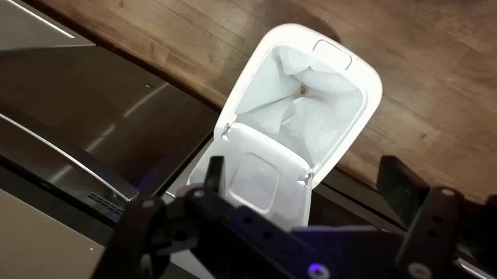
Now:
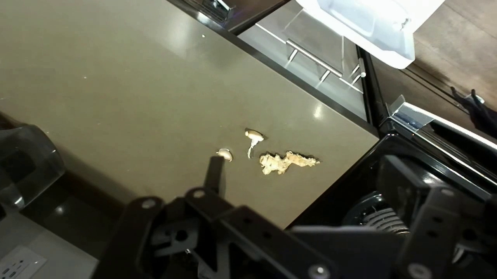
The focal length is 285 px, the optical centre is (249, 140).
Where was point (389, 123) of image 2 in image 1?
out of view
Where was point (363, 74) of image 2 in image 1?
hidden
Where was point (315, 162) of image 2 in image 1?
out of view
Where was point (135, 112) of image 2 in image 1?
out of view
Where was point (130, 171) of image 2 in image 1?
out of view
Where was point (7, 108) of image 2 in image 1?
out of view
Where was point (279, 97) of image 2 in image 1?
out of view
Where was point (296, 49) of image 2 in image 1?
hidden
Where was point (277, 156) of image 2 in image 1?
out of view
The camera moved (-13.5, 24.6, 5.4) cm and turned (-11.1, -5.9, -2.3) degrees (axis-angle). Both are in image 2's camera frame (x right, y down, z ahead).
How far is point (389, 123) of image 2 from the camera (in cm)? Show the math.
Same point in image 1: out of view, so can't triangulate
Estimated depth ≈ 47.7 cm
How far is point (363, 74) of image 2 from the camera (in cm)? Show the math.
Same point in image 1: hidden, so can't triangulate
Estimated depth ≈ 63.4 cm
